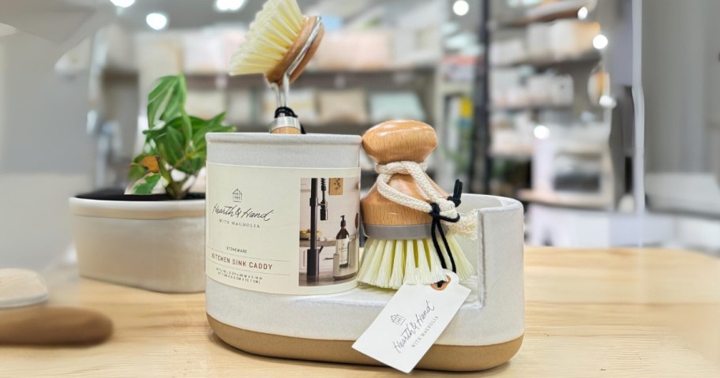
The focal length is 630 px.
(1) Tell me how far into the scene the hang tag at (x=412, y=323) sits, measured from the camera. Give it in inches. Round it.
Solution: Approx. 14 inches.
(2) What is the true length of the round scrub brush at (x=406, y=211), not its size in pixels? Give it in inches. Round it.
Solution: Approx. 4 inches.
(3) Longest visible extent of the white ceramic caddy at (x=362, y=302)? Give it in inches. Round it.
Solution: Approx. 7 inches.
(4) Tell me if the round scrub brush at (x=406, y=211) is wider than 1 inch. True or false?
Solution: True.
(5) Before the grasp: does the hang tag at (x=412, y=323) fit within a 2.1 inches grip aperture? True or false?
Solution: True.
